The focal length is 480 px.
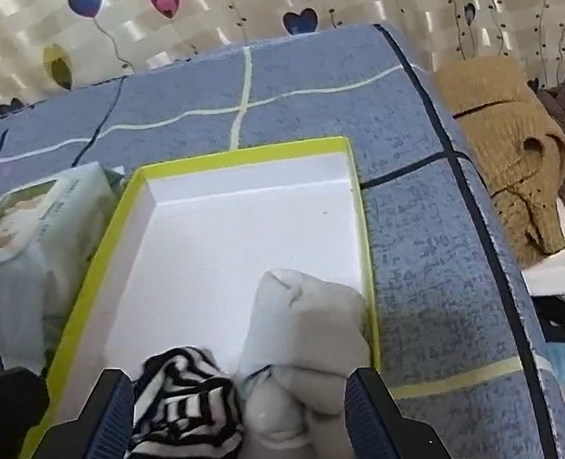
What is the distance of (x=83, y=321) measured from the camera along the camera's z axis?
245 millimetres

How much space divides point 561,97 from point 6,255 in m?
0.770

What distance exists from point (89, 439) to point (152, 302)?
0.199 metres

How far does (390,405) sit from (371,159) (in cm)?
25.9

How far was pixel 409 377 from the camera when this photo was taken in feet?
0.688

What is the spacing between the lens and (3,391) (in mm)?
116

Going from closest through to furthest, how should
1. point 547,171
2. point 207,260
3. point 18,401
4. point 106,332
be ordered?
point 18,401 < point 106,332 < point 207,260 < point 547,171

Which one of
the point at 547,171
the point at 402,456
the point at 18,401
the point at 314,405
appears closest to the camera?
the point at 402,456

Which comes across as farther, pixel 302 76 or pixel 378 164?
pixel 302 76

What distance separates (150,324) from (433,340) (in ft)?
0.508

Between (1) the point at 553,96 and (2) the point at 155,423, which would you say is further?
(1) the point at 553,96

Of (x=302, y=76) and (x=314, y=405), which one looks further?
(x=302, y=76)

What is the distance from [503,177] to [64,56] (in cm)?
58.0

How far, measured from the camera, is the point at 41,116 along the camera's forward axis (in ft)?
1.898

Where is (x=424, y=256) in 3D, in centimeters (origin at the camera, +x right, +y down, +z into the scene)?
(7.9, 1.4, 25.9)

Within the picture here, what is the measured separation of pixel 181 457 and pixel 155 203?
214mm

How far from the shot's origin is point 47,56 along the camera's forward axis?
611 mm

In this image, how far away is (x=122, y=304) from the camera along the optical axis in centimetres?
28.1

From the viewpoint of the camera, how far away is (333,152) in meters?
0.323

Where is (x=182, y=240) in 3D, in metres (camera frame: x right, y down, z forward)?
(-0.066, 0.007, 0.315)

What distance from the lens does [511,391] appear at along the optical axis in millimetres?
185

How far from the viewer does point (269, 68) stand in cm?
51.4

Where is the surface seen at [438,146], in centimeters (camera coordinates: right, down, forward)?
(10.8, -5.7, 31.9)
